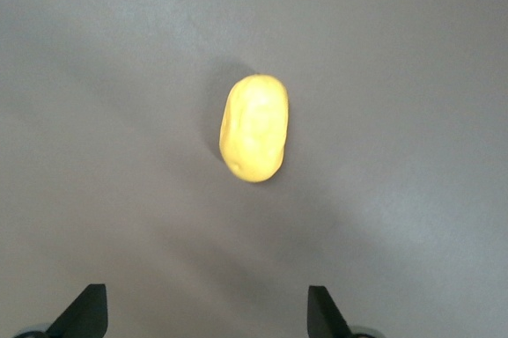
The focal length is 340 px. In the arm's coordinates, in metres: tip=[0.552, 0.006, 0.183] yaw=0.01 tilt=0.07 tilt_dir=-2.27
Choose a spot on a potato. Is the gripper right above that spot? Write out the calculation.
Potato: at (256, 111)
Spot straight below the gripper: (226, 215)
Offset right in the picture ~ 0.029 m
Offset up in the picture ~ 0.099 m
Picture right, in the arm's axes = (cos(yaw), sin(yaw)) = (cos(0.01), sin(0.01)) = (1.000, 0.010)
Picture up, in the arm's axes = (-sin(yaw), cos(yaw)) = (-0.010, 1.000)
Move = offset right * picture right + offset up * picture up = 0.029 * (1.000, 0.010) + 0.099 * (-0.010, 1.000) = (0.028, 0.099) m
New position = tip + move = (0.552, 0.006) + (0.028, 0.099) = (0.580, 0.105) m
Length of the move = sqrt(0.028**2 + 0.099**2) = 0.103 m
Lined up (within 0.02 m)? 0.103 >= 0.02, so no
